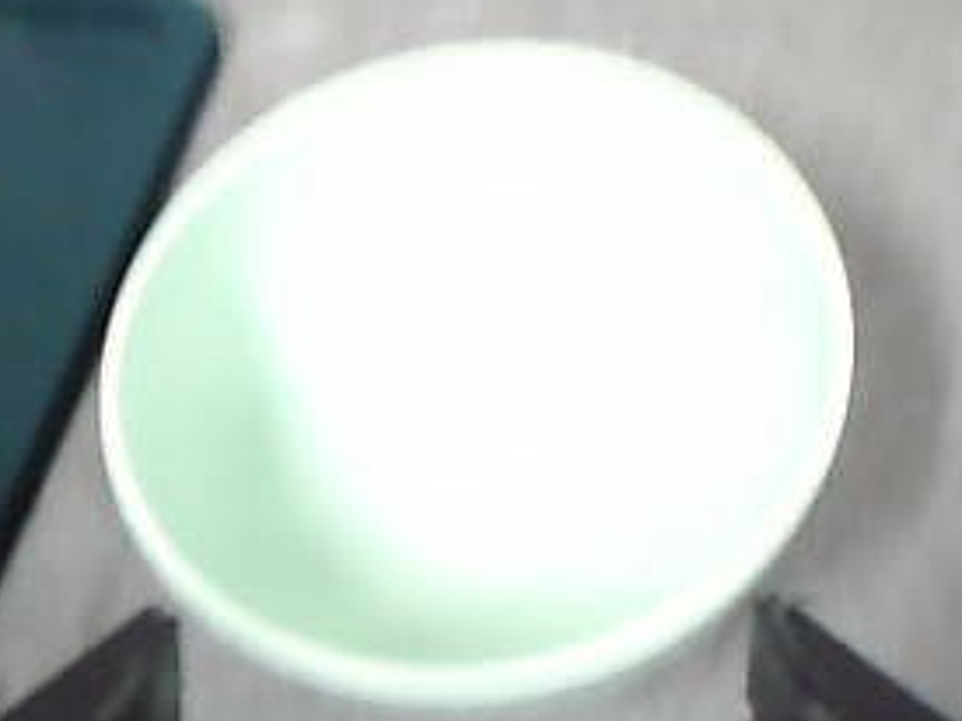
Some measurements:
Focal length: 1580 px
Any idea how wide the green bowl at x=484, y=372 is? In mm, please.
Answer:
Close to 137 millimeters.
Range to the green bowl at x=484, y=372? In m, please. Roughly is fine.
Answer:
Close to 0.35 meters.
